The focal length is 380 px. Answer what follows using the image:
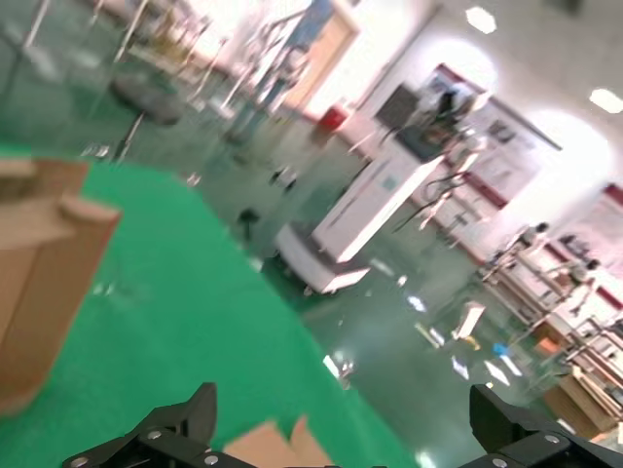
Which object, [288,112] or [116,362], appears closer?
[116,362]

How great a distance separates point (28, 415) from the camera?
0.391m

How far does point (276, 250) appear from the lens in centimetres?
273.0

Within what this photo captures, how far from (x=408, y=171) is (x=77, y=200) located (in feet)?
7.094

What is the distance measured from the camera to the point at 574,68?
6.076 m

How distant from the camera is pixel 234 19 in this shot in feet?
18.000

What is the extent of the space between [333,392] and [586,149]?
23.138 feet

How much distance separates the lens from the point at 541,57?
246.07 inches

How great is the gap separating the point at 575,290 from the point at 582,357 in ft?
3.333

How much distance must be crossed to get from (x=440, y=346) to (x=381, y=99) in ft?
17.170

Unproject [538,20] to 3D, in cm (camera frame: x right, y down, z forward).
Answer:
(348.1, -332.6, 582.8)

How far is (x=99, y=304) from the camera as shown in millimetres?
546

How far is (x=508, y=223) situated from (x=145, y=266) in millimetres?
6780

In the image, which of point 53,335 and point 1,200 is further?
point 53,335

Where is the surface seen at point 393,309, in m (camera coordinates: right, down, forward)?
(0.694, 0.634, 3.305)

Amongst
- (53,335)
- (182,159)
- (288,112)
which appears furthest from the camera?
(288,112)

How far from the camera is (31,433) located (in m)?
0.383

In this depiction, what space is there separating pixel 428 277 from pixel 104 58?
4.236m

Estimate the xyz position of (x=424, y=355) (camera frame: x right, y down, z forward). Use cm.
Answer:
(87.9, 94.0, 300.4)

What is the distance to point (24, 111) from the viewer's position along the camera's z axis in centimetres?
213.7

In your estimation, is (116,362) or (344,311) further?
(344,311)

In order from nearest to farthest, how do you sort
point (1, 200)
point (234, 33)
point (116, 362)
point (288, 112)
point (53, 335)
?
point (1, 200)
point (53, 335)
point (116, 362)
point (234, 33)
point (288, 112)

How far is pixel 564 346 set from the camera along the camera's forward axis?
19.474 feet
